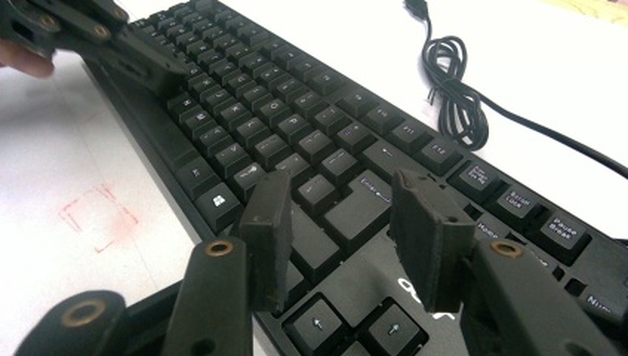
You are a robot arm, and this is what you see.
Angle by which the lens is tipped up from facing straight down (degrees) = 39
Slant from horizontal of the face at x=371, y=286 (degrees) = 1
